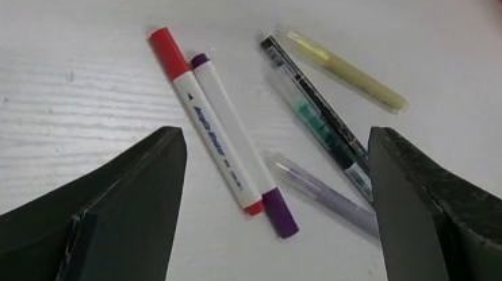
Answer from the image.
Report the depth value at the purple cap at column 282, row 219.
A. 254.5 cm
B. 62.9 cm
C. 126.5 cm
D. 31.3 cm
D
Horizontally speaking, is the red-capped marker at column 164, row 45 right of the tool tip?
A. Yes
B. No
B
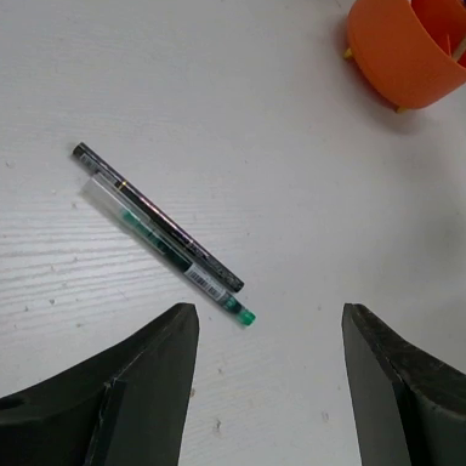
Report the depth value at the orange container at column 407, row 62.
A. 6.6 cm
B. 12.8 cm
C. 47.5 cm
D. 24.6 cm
C
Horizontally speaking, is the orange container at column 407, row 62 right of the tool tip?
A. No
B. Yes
B
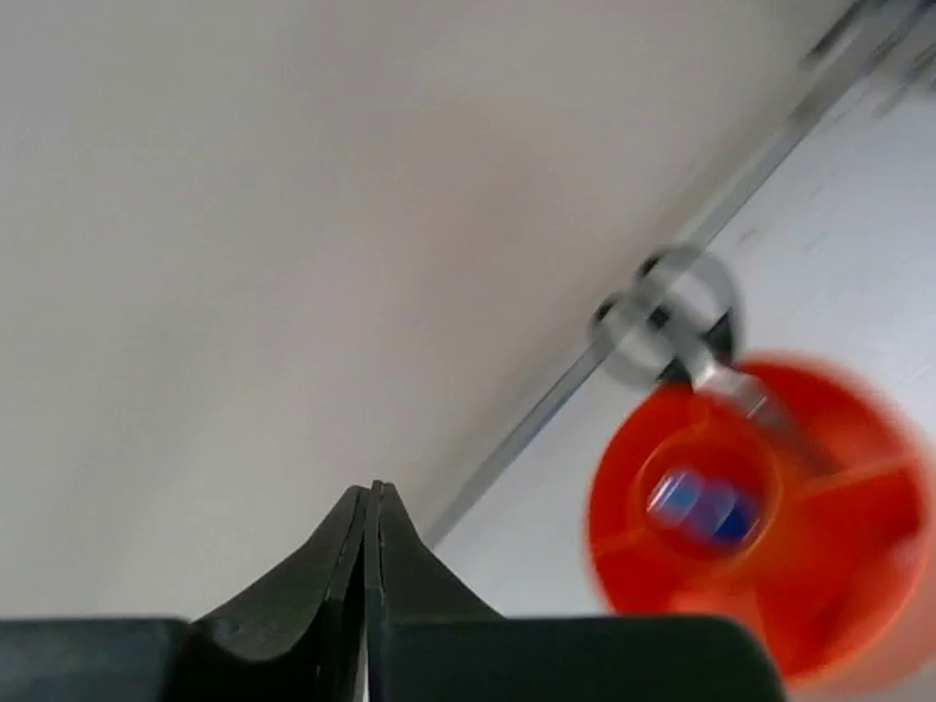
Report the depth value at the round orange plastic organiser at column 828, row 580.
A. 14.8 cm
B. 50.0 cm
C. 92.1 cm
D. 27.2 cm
D
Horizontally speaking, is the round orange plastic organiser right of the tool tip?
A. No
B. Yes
B
